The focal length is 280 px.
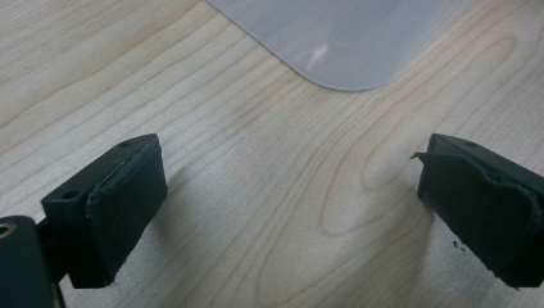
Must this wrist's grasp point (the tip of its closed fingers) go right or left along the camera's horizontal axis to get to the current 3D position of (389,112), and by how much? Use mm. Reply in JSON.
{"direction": "right", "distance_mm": 37}

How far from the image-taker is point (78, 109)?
4.35 inches

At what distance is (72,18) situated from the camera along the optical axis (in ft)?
0.42

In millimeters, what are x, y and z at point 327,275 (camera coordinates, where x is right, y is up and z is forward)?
(18, -38, 88)

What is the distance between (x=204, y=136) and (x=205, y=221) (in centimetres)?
3.2

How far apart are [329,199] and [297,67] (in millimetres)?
57

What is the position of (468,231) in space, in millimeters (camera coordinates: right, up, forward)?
(51, -20, 71)

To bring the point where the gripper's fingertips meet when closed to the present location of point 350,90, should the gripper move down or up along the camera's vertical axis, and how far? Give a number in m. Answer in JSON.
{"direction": "up", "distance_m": 0.028}

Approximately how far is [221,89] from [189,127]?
0.069ft

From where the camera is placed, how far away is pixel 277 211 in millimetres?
95

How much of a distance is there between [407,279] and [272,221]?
0.152 ft

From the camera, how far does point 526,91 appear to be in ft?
0.38

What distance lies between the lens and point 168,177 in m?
0.10

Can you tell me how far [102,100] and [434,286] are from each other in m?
0.14

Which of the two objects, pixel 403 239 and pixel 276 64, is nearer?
pixel 403 239

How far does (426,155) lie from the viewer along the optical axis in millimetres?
86

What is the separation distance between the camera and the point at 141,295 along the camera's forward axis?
0.09m

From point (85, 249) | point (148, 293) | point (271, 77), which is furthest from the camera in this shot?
point (271, 77)

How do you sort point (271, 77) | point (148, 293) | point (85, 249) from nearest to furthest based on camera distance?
point (85, 249)
point (148, 293)
point (271, 77)

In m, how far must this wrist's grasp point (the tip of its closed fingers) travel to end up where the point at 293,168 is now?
0.01

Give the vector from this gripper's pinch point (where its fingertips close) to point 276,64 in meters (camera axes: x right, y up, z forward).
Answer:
(-0.008, 0.040, 0.008)

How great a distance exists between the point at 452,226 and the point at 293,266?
48mm

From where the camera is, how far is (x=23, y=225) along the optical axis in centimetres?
5.7

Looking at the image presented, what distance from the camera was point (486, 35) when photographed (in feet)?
0.41

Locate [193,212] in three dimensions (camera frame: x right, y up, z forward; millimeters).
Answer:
(-27, -20, 95)

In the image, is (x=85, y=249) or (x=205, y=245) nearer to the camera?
(x=85, y=249)
